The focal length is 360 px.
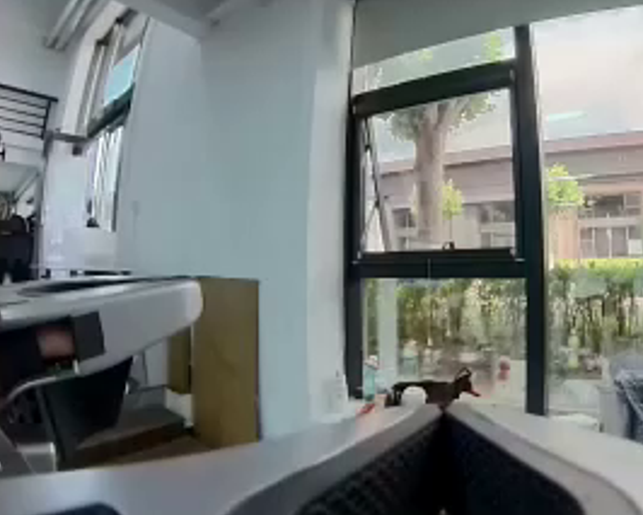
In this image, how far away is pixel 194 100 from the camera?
242.4 centimetres

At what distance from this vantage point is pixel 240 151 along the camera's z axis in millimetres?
1996

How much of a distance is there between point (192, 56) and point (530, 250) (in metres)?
2.635

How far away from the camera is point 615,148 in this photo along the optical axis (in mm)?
970

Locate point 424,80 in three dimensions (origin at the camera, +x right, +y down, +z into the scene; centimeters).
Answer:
(44.3, -82.9, 153.8)

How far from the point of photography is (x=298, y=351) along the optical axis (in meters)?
1.659

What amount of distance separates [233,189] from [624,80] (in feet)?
6.289

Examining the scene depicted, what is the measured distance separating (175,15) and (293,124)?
1.385 m

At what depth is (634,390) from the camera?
33.65 inches

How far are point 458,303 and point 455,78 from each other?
1.027 metres

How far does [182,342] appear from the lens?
231.7 centimetres

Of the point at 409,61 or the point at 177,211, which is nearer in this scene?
the point at 409,61

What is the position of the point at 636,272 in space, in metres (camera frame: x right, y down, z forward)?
(1.070, 0.071, 0.945)

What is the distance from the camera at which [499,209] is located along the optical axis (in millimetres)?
1346

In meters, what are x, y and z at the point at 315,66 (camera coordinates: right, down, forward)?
(-0.066, -0.895, 1.634)

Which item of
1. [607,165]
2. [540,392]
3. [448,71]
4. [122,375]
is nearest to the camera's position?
[122,375]

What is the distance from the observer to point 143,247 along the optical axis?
112.47 inches

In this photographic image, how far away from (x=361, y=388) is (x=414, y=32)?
68.24 inches

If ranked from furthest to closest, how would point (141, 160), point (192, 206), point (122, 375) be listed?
point (141, 160) > point (192, 206) > point (122, 375)

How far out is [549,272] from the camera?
46.21 inches

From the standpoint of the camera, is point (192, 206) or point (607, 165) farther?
point (192, 206)

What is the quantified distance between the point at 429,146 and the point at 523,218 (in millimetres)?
596

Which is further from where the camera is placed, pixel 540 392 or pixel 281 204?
pixel 281 204
